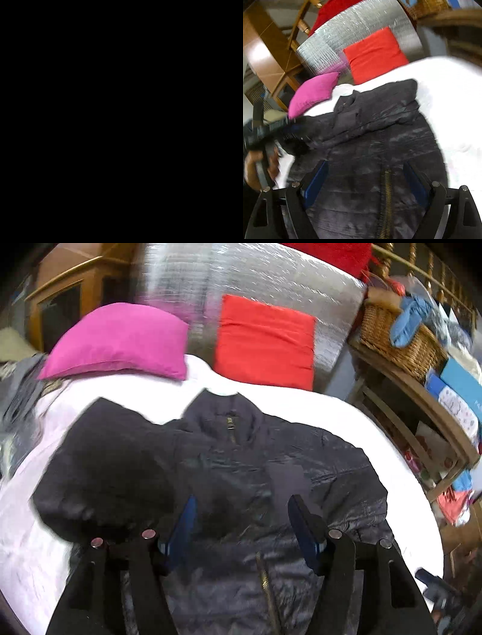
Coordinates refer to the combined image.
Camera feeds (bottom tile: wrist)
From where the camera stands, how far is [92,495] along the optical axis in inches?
7.14

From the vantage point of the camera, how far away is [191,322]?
0.634 metres

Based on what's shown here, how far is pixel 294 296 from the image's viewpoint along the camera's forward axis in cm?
55.0

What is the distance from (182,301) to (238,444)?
678mm

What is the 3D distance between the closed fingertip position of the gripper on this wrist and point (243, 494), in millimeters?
125

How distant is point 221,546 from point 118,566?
16.6 cm

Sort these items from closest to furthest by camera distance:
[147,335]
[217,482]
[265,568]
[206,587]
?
[206,587], [265,568], [217,482], [147,335]

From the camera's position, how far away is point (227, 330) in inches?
22.77

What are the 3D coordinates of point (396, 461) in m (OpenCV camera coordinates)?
(0.516, 0.040, 0.455)

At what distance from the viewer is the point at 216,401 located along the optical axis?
41.5cm

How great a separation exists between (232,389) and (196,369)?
0.386ft

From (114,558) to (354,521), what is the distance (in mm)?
312

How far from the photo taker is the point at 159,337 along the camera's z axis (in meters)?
0.359

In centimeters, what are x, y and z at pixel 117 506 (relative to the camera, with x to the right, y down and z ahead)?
(-15.8, 7.3, 19.0)

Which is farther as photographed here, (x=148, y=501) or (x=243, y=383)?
(x=243, y=383)

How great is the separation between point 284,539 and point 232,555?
7.1 centimetres

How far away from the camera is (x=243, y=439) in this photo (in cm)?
34.8

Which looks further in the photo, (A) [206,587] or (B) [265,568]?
(B) [265,568]

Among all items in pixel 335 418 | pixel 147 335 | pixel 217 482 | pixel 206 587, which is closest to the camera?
pixel 206 587

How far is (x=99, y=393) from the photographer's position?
1.107 ft

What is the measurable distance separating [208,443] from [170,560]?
0.261m

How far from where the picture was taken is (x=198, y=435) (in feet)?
1.081

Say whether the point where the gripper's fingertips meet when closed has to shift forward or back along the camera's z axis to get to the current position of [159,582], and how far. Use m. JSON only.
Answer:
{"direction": "back", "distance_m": 0.083}

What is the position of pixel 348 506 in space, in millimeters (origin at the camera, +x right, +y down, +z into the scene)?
(183, 97, 267)

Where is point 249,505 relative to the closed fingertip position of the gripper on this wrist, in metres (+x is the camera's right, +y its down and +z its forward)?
(0.012, 0.041, 0.112)

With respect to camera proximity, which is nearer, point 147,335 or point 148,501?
point 148,501

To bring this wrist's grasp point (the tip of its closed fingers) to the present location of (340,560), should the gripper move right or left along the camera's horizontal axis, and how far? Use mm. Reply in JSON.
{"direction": "right", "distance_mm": 39}
